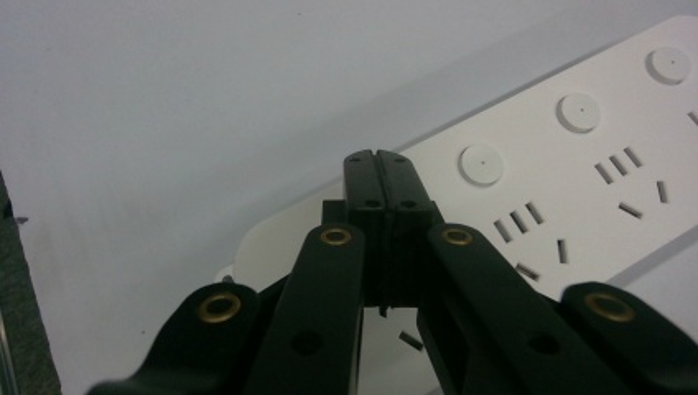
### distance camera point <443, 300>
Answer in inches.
2.8 inches

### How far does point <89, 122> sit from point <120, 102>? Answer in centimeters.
1.6 centimeters

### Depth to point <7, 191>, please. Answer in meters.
0.149 meters

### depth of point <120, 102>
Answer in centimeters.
16.1 centimeters

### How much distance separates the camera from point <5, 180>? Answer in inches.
5.9 inches

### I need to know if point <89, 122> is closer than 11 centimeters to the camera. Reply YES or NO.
NO

